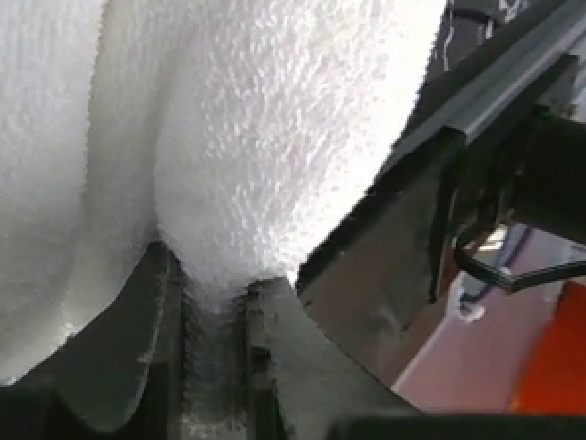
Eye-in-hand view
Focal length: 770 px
Given the spot at pixel column 175, row 197 and the spot at pixel column 95, row 387, the farther one from the lens is the spot at pixel column 175, row 197.
Comparing the spot at pixel column 486, row 291 with the spot at pixel column 215, row 309, the nearer to the camera is the spot at pixel column 215, row 309.
The spot at pixel column 500, row 140 appears at a camera distance of 40.4 cm.
